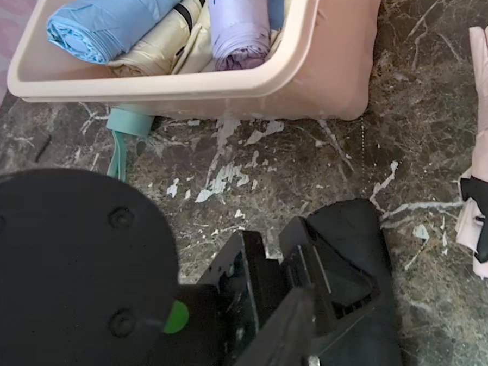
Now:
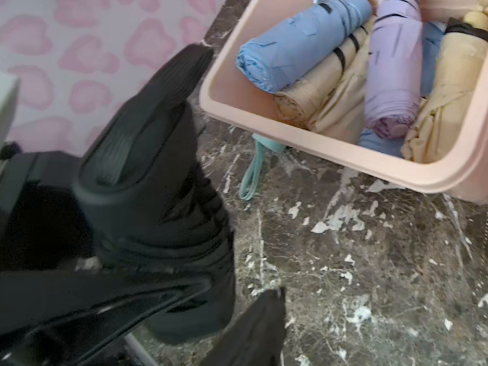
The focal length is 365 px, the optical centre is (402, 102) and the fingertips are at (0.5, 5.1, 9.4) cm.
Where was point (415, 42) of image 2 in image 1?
out of view
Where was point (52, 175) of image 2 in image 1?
out of view
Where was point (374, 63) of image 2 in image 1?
[212, 4]
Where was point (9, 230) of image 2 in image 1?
out of view
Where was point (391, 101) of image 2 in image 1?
[235, 36]
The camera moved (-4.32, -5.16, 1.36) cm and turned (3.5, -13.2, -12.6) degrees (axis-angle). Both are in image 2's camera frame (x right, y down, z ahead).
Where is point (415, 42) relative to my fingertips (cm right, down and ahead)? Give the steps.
Match in image 1: out of view, so can't triangulate
Depth by eye ≈ 33.4 cm
Right of the camera ≈ 1.1 cm
Down from the camera ≈ -5.1 cm
From the fingertips = (right, down, depth) - fingertips = (1.1, -5.1, 33.4) - (0.5, 5.1, 9.4) = (0.6, -10.2, 24.0) cm
Would the fingertips close on that exact spot? no
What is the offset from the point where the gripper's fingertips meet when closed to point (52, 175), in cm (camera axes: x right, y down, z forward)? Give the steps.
Match in image 1: out of view, so can't triangulate
Depth by eye ≈ 16.3 cm
Right of the camera ≈ -15.7 cm
Down from the camera ≈ 3.1 cm
From the fingertips = (right, down, depth) - fingertips = (-15.7, 3.1, 16.3) - (0.5, 5.1, 9.4) = (-16.2, -2.0, 6.9) cm
Would the fingertips close on that exact spot? no
